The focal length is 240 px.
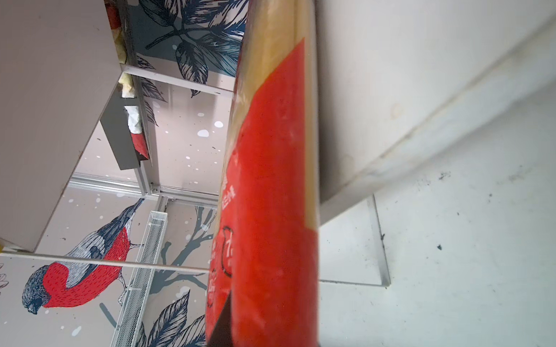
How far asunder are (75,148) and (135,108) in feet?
0.50

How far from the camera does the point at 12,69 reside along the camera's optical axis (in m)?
0.13

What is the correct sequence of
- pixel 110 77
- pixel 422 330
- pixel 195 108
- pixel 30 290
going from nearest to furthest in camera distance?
pixel 422 330 < pixel 110 77 < pixel 195 108 < pixel 30 290

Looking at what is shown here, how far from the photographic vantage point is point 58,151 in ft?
0.61

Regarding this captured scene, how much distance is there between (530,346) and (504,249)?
2.01 inches

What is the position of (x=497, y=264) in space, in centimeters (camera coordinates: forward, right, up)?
(18.0, 15.0, -5.8)

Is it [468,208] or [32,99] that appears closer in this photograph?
[32,99]

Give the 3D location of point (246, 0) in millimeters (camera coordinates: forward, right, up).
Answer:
(365, -52, 259)

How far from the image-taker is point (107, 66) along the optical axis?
0.24 m

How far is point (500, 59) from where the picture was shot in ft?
0.12

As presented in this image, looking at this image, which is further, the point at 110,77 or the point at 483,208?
the point at 110,77

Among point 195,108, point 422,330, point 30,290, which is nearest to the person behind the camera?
point 422,330

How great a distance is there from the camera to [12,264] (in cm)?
67.1

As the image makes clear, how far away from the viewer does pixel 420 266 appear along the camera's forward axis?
236 mm

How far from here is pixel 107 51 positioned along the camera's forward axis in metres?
0.23

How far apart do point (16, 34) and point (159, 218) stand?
2.454 feet

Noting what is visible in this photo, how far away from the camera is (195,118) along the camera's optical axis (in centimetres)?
59.4

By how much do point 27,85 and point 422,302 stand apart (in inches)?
13.46

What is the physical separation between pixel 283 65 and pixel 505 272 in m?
0.20

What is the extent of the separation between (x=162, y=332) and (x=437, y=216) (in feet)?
2.68

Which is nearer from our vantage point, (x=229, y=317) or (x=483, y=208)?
(x=229, y=317)

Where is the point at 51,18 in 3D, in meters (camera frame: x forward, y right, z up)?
(0.150, -0.157, 0.101)

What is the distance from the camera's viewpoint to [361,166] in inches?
2.59
